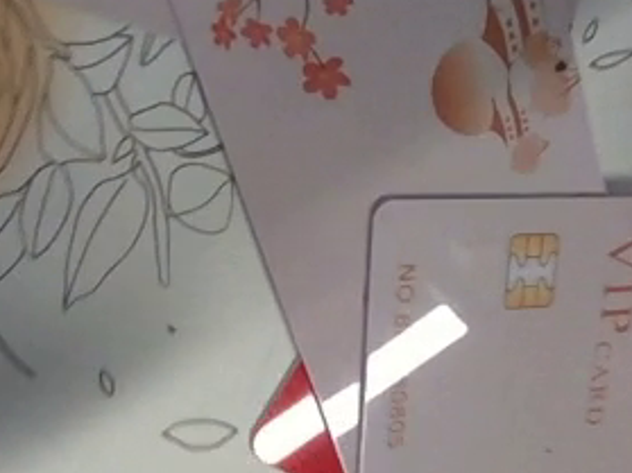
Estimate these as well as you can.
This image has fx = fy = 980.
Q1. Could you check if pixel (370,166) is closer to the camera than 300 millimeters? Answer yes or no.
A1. yes

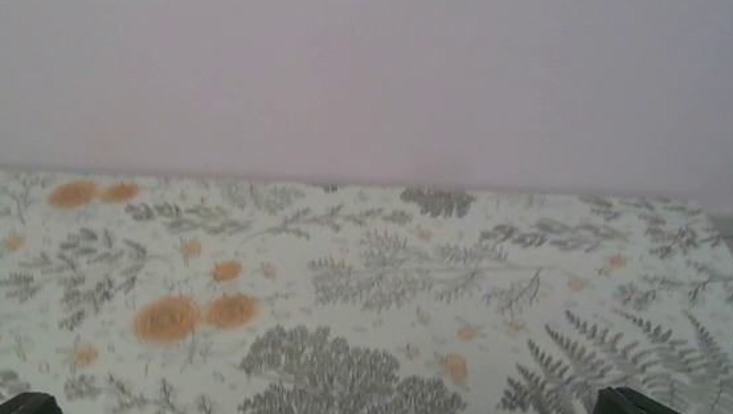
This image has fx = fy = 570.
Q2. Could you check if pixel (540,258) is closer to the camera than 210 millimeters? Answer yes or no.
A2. no

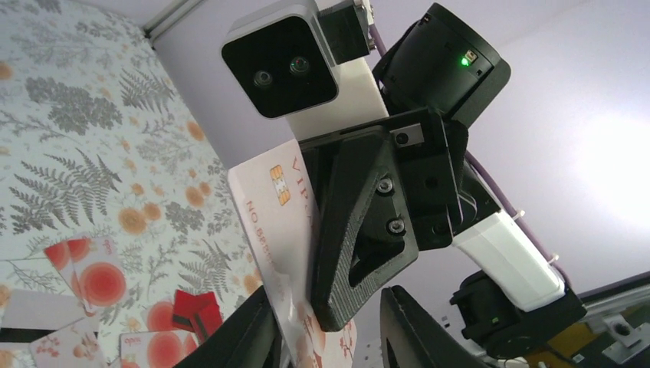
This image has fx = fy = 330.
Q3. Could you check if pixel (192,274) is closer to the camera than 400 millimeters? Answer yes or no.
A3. no

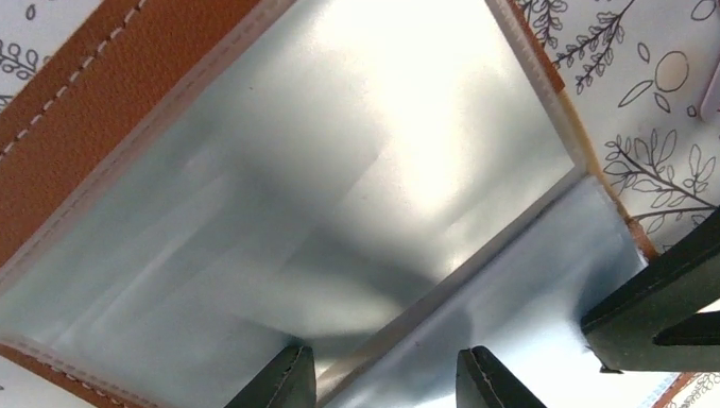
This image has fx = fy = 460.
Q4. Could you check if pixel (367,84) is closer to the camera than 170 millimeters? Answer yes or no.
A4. yes

